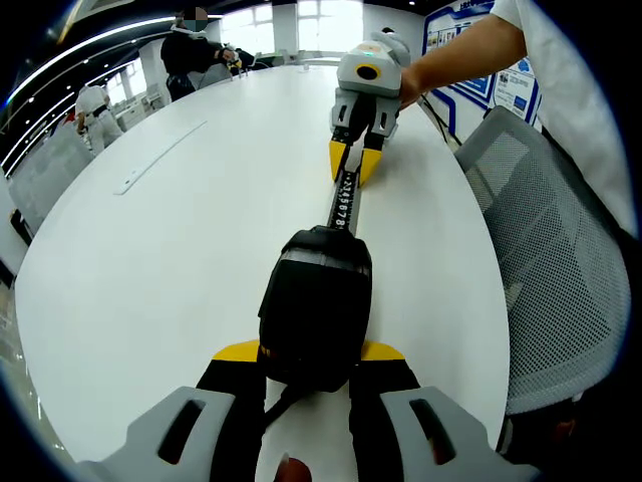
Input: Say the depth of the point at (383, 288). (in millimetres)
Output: 166 mm
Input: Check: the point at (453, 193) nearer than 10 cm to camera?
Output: no
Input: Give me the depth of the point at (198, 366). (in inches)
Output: 4.8 in
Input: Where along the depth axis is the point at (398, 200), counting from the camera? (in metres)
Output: 0.233 m
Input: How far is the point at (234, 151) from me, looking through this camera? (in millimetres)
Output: 308 mm
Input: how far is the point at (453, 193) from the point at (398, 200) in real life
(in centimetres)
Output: 10.2 cm
